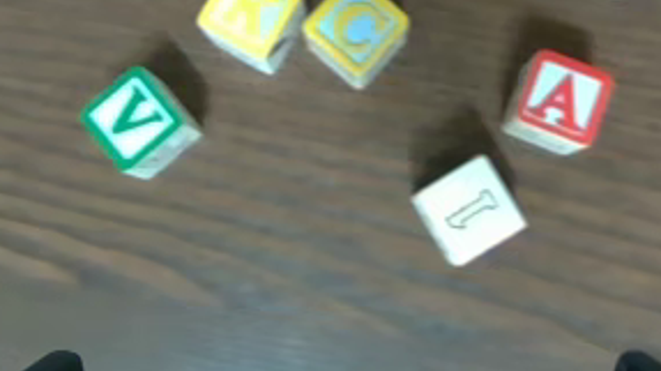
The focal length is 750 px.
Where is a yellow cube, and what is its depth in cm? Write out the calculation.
Position in the image: (358, 28)
Edges: (324, 3), (390, 60)
Apparent size = sqrt((390 - 324)**2 + (60 - 3)**2) = 87 px
Actual size ~ 3.3 cm
Depth = focal length * actual size / apparent size = 750 * 3.3 / 87 = 28.4 cm
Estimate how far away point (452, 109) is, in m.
0.30
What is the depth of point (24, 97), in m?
0.31
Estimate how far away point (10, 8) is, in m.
0.32
